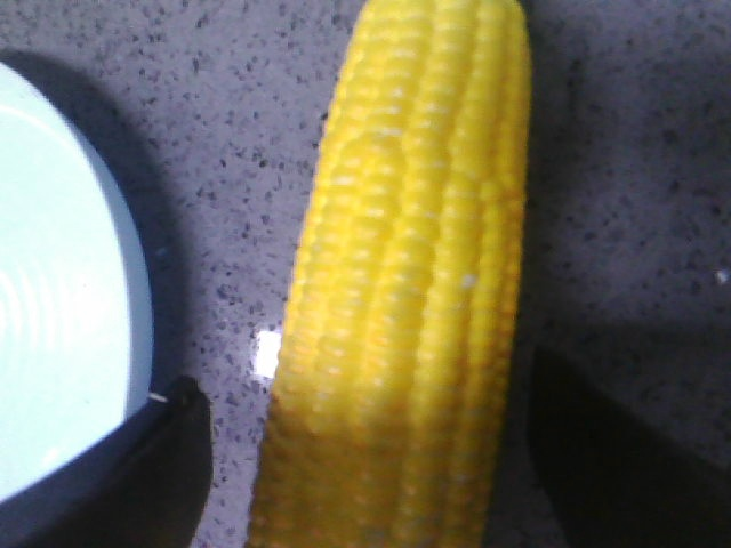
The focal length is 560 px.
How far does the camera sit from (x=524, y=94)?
0.11 metres

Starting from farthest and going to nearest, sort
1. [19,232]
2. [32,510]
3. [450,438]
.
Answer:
[19,232] → [450,438] → [32,510]

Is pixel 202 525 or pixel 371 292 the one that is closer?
pixel 371 292

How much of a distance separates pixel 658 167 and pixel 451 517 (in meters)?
0.09

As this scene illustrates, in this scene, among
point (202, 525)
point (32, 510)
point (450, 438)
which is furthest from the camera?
point (202, 525)

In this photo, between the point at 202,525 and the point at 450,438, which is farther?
the point at 202,525

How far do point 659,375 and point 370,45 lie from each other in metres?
0.10

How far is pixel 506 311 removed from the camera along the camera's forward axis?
0.350ft

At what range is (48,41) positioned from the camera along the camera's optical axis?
18.9cm

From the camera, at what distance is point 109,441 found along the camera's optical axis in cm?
8.8

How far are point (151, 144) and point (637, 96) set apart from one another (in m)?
0.14

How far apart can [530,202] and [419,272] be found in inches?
2.04

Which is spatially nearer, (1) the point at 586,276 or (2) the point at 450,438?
(2) the point at 450,438

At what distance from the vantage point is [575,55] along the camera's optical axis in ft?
0.45

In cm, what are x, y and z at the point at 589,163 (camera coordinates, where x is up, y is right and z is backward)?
(2.3, 5.4, -13.4)

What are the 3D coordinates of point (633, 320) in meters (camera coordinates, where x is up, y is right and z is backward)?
(-0.014, 0.062, -0.130)

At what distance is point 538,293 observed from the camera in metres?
0.14

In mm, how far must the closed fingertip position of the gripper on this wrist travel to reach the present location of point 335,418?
19

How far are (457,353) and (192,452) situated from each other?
2.06 inches

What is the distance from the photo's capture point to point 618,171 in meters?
0.13

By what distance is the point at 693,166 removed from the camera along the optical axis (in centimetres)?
12.7

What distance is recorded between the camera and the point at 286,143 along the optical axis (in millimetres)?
160

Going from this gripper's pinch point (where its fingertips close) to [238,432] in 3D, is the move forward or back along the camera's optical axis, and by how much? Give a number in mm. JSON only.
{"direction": "forward", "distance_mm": 44}

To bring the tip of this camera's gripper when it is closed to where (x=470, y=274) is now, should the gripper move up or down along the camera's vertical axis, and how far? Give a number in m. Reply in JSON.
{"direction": "up", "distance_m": 0.029}

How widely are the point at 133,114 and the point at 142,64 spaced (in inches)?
0.62

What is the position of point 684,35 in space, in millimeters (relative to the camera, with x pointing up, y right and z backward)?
(51, 74, -130)

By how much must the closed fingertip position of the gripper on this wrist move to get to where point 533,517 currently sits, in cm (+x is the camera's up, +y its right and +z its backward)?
(-2.9, 3.8, -1.8)
